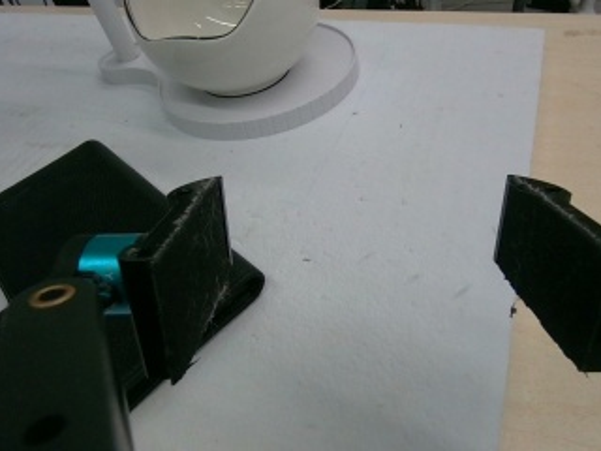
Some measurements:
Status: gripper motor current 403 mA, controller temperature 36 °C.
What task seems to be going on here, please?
Tabletop manipulation with an open gripper
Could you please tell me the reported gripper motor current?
The reported gripper motor current is 403 mA.
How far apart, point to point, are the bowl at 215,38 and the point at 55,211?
About 14.1 centimeters.
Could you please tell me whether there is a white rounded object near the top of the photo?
Yes, there is a white rounded object near the top.
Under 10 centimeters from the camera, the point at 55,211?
No.
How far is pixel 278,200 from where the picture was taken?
About 25.1 centimeters.
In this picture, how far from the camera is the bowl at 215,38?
About 25.5 centimeters.
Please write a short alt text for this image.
Open black gripper above a tabletop
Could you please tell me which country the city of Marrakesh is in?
Morocco
